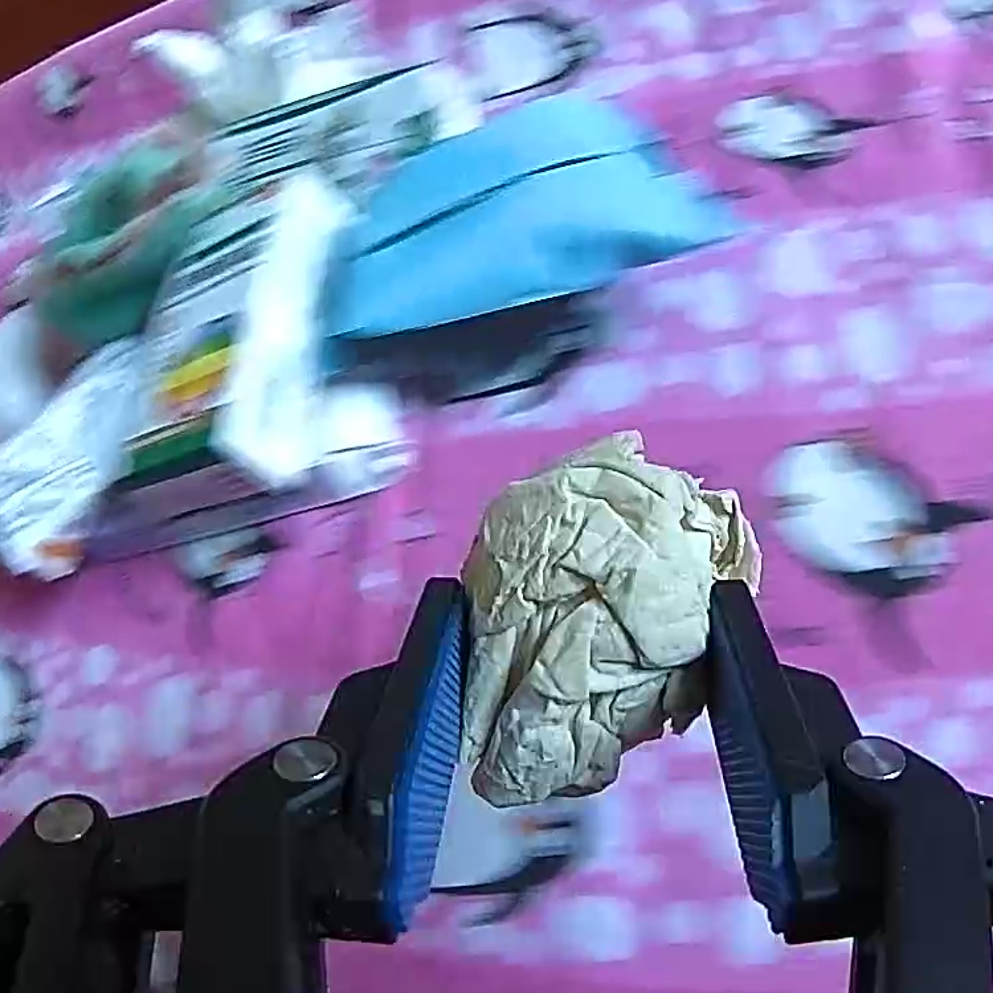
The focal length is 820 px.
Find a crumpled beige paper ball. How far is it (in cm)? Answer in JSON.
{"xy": [609, 626], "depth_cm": 9.6}
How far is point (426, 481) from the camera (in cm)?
23.0
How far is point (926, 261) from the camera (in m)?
0.22
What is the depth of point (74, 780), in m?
0.21
